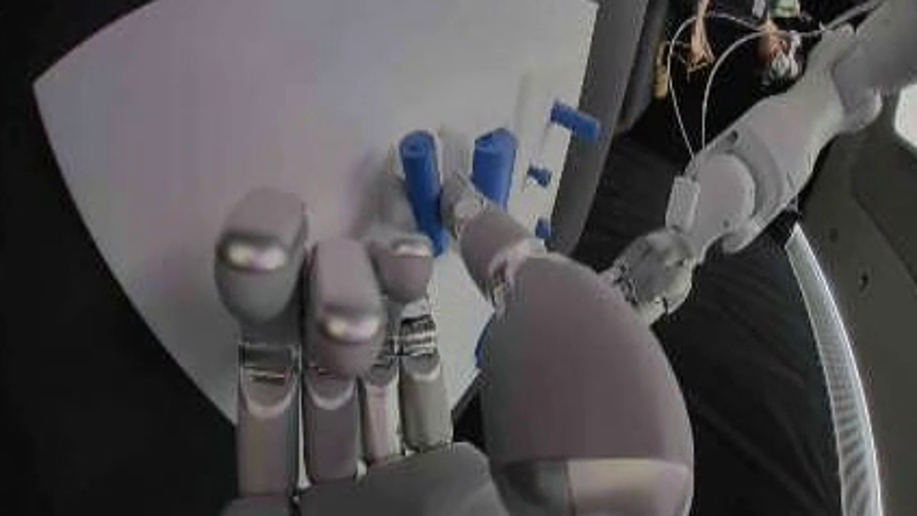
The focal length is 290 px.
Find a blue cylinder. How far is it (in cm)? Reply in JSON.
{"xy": [495, 150], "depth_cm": 14.4}
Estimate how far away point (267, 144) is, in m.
0.086
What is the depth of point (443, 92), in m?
0.142
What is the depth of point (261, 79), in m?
0.075
